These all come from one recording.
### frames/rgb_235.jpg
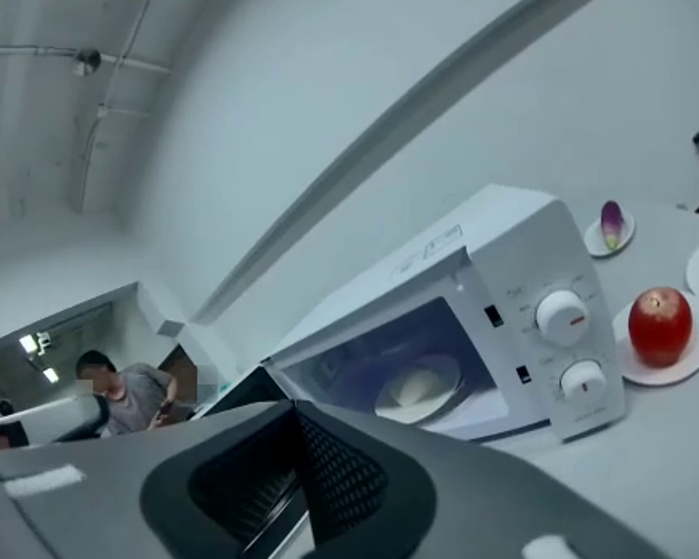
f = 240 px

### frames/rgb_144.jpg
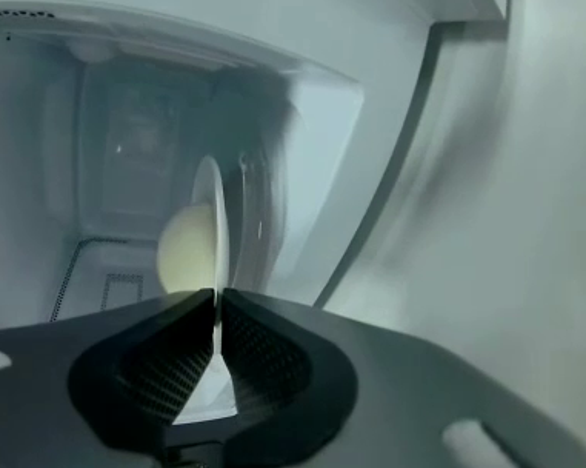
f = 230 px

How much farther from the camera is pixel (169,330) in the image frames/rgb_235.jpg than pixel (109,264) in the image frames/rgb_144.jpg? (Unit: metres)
1.69

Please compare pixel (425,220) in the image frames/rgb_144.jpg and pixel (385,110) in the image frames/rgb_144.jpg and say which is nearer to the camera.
pixel (385,110) in the image frames/rgb_144.jpg

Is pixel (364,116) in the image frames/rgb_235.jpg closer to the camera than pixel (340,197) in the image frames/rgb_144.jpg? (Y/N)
N.

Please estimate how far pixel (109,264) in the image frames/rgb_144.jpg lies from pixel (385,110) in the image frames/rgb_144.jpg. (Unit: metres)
0.39

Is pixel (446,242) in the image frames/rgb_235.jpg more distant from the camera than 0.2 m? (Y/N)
Y.

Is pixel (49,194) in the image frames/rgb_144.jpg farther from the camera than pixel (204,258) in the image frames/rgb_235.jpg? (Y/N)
N.

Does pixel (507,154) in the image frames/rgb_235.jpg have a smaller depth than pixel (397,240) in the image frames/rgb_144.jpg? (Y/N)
N.

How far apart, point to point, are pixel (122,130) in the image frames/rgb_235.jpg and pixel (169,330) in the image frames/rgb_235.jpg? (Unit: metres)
1.96

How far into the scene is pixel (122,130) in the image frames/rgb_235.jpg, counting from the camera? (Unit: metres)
1.32

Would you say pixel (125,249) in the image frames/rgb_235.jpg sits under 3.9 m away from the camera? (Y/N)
Y.

